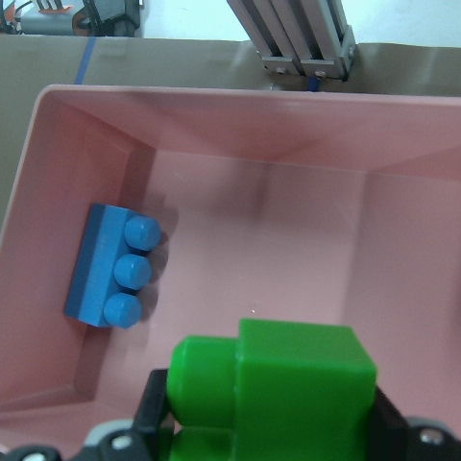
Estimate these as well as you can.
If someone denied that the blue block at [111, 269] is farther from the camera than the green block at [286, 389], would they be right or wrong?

wrong

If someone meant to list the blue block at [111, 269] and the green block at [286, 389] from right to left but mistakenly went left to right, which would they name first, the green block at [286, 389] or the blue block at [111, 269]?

the blue block

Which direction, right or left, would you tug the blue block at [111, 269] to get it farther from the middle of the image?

left

